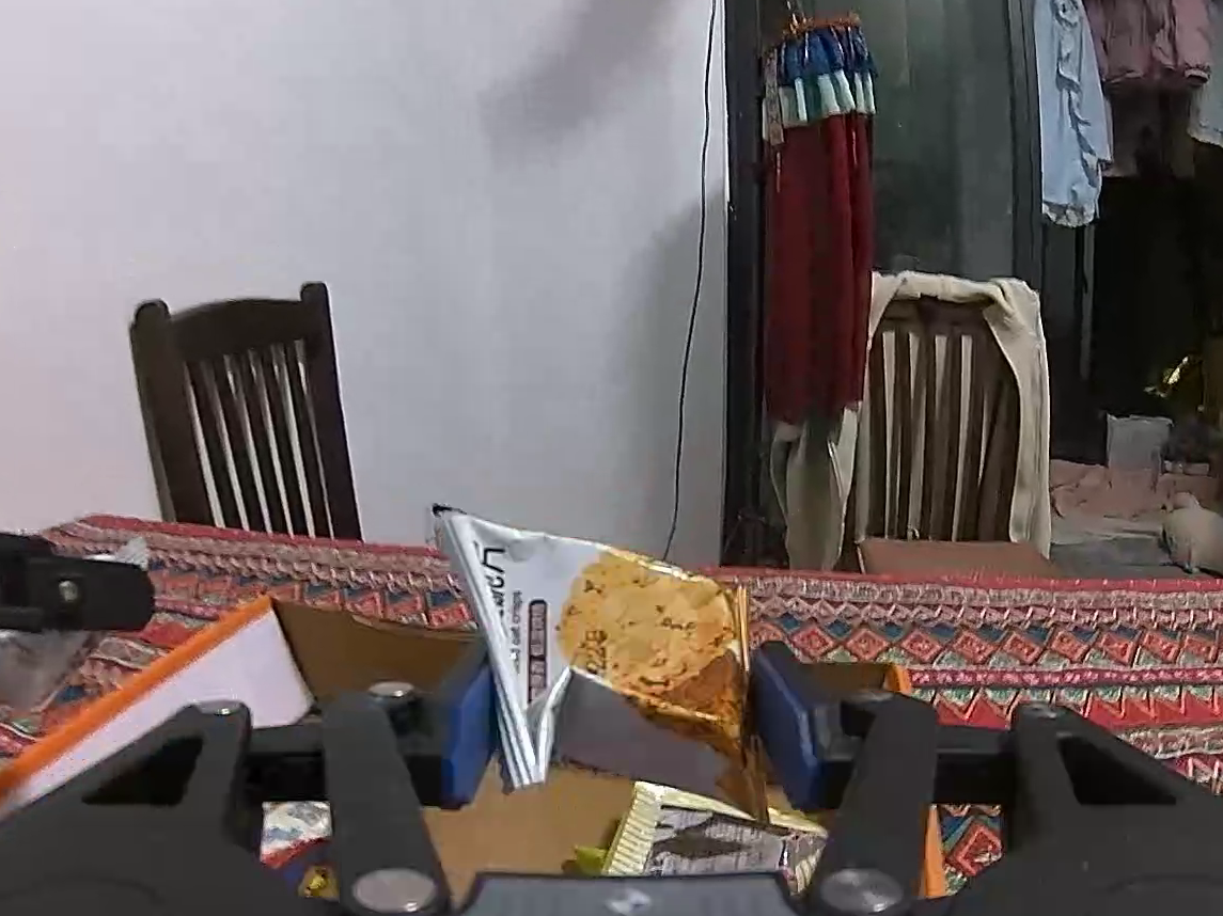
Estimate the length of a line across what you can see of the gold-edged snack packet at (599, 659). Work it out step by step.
Real span ≈ 3.9 cm
Edge pixels: (588, 768), (611, 548)
Span in pixels = √((611 - 588)² + (768 - 548)²) = 221 px
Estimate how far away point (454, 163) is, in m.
1.661
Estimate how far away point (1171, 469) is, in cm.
305.1
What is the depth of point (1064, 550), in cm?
259.1
